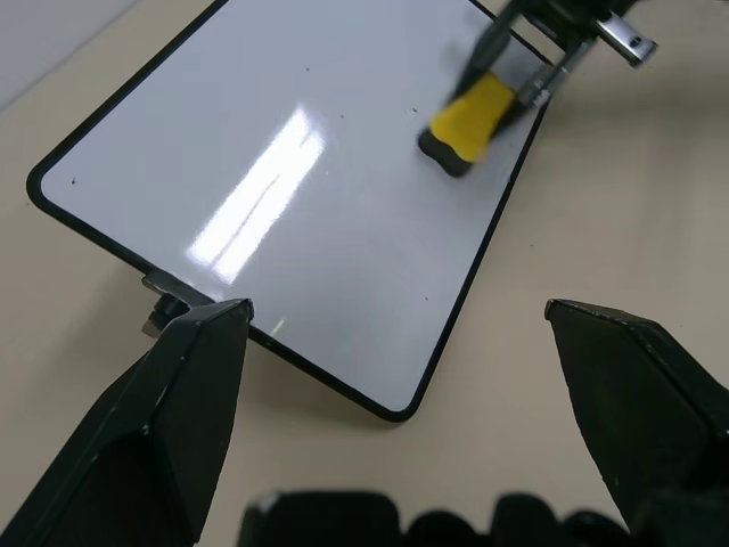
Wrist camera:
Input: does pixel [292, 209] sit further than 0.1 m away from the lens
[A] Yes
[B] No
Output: [A]
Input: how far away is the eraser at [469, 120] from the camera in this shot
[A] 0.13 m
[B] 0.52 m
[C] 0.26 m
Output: [C]
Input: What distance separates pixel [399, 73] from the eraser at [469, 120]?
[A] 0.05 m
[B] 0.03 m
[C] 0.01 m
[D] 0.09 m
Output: [A]
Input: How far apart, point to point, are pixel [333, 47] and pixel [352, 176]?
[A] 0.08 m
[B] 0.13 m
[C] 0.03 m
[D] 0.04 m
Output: [A]
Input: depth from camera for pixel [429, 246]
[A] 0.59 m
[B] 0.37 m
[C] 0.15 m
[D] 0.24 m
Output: [D]
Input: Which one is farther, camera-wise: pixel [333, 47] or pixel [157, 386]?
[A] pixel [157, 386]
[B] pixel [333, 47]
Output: [B]
